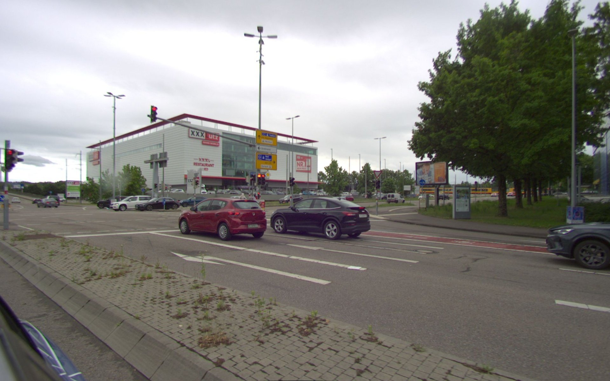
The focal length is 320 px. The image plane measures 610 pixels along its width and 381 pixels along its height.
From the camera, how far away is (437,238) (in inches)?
517

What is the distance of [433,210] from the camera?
99.8ft

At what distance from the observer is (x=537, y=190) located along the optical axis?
50983 millimetres

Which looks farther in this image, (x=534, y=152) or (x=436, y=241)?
(x=534, y=152)

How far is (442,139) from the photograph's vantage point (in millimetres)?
21516

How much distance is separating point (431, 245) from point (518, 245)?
3311 mm

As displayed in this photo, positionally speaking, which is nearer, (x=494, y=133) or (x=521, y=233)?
(x=521, y=233)

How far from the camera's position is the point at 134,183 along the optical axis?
6014 cm

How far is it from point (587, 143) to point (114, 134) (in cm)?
4669

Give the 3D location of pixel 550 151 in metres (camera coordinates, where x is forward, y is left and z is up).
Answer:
(20.25, -15.98, 2.34)

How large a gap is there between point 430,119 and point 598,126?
30.9 ft

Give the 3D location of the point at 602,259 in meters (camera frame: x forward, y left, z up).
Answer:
(7.25, -6.91, -1.56)

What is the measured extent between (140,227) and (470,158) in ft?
76.0

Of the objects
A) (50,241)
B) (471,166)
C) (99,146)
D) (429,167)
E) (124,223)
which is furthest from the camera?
(99,146)

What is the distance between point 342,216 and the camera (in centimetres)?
1177

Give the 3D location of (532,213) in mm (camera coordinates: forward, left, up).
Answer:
(27310, -20034, -1989)

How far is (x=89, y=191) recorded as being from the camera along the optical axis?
259 feet

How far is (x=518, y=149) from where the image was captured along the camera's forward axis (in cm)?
2011

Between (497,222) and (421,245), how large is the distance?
479 inches

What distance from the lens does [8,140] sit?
1236 centimetres

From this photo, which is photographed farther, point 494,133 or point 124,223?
point 494,133

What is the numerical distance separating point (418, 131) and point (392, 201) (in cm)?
3096

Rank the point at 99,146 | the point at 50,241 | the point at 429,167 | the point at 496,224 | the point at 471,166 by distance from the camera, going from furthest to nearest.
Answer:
1. the point at 99,146
2. the point at 429,167
3. the point at 471,166
4. the point at 496,224
5. the point at 50,241
